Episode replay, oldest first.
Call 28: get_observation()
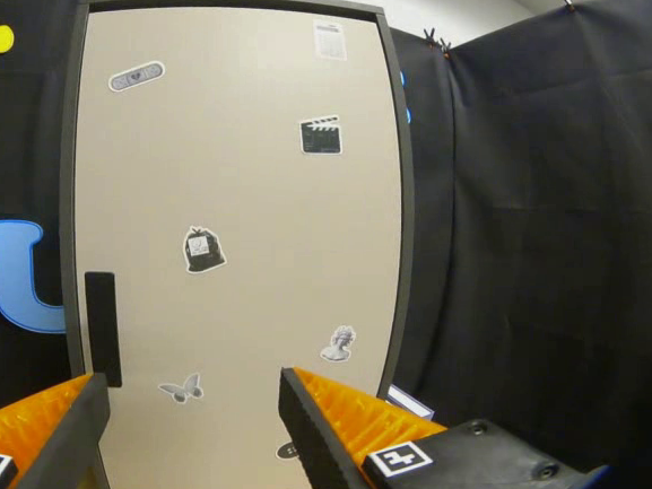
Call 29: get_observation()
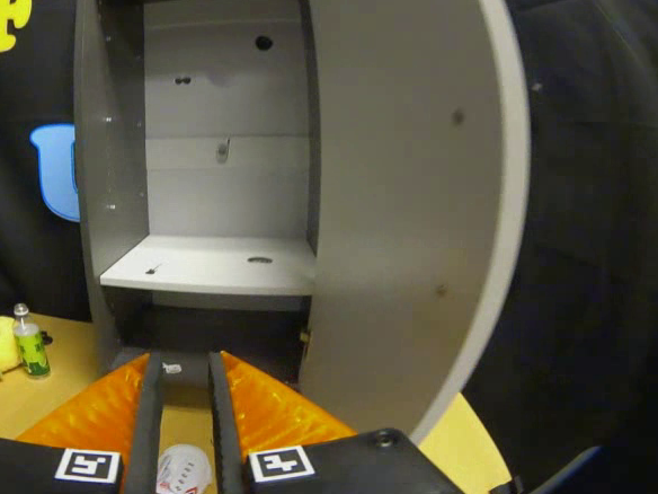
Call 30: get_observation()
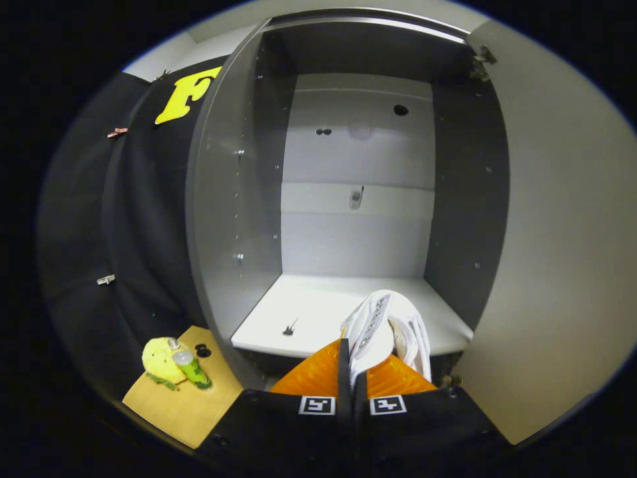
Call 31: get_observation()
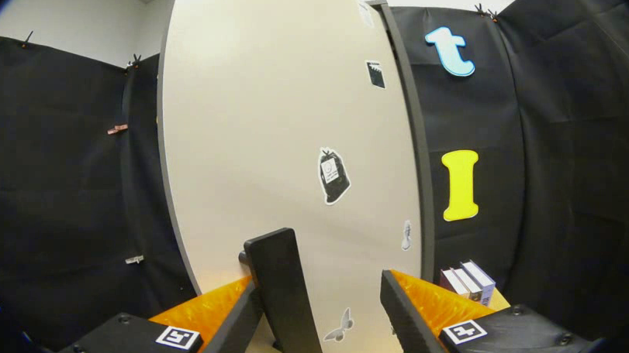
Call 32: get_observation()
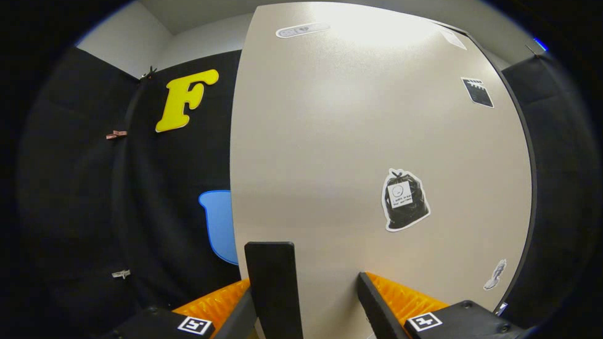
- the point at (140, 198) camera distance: 22.6 inches
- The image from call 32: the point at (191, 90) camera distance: 25.9 inches
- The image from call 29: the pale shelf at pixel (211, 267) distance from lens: 21.2 inches
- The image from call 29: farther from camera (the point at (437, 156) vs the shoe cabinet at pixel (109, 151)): the shoe cabinet at pixel (109, 151)
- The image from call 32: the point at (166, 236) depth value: 22.0 inches
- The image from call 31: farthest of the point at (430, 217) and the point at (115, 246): the point at (115, 246)
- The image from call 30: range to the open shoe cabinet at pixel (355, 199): 17.2 inches
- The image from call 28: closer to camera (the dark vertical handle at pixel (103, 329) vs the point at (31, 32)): the dark vertical handle at pixel (103, 329)
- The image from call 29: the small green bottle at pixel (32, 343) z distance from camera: 20.0 inches
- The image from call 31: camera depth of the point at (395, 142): 11.5 inches
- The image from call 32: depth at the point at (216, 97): 25.8 inches
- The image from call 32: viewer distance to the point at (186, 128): 24.8 inches
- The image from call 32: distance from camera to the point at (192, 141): 24.5 inches
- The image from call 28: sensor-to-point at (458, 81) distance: 39.6 inches
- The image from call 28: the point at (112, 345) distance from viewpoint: 12.0 inches
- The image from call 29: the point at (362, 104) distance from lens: 12.5 inches
